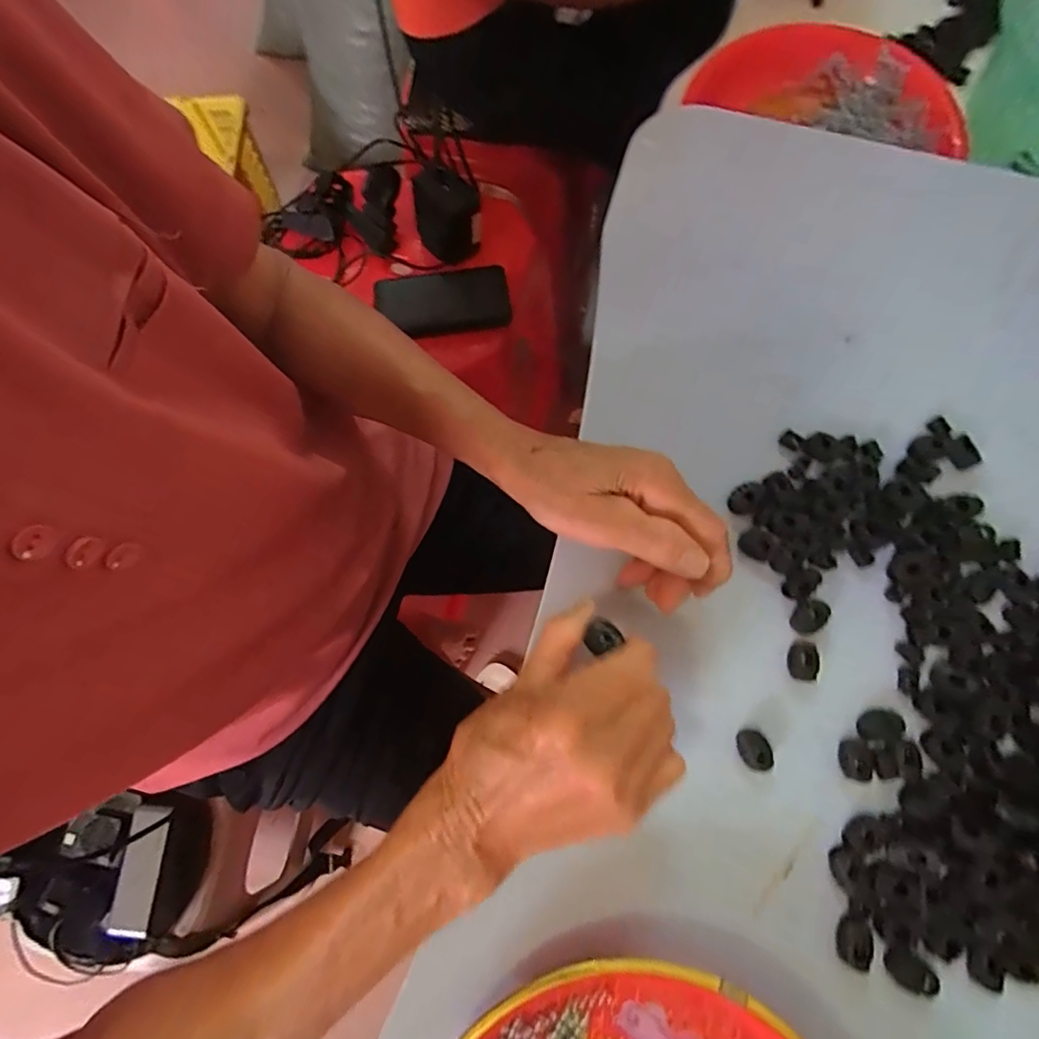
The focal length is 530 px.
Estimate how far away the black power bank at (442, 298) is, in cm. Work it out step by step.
Edges: (372, 306), (508, 289)
Actual size ≈ 16.6 cm
Size in the image = √((508 − 372)² + (306 − 289)²) = 137 px
Distance from the camera = focal length × actual size / size in the image = 530 × 16.6 / 137 = 64.2 cm
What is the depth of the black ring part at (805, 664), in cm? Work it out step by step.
Edges: (804, 640), (804, 682)
Actual size ≈ 2.3 cm
Size in the image = 682 − 640 = 42 px
Distance from the camera = focal length × actual size / size in the image = 530 × 2.3 / 42 = 29.0 cm
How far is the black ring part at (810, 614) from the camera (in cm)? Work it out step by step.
Edges: (790, 616), (830, 616)
Actual size ≈ 2.3 cm
Size in the image = 830 − 790 = 40 px
Distance from the camera = focal length × actual size / size in the image = 530 × 2.3 / 40 = 30.5 cm
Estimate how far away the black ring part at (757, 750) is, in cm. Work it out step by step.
Edges: (754, 728), (755, 772)
Actual size ≈ 2.4 cm
Size in the image = √((755 − 754)² + (772 − 728)²) = 44 px
Distance from the camera = focal length × actual size / size in the image = 530 × 2.4 / 44 = 28.9 cm
